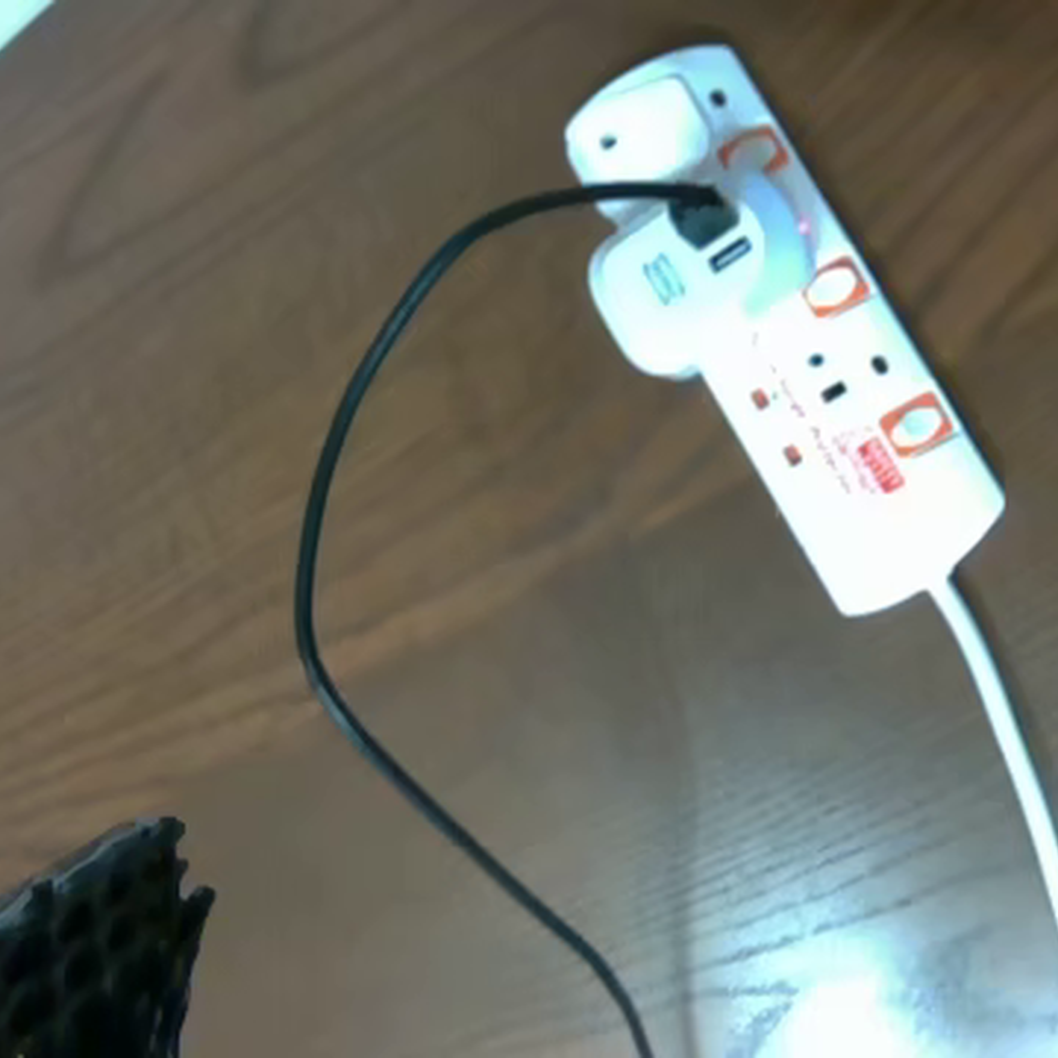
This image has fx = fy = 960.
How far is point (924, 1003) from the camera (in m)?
0.344
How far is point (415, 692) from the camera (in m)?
0.396
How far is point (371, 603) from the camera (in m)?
0.401
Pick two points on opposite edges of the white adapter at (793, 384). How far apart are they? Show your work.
Actual span ≈ 20.7 cm
Endpoints: (606, 85), (922, 591)
Apparent span = √((922 - 606)² + (591 - 85)²) = 597 px
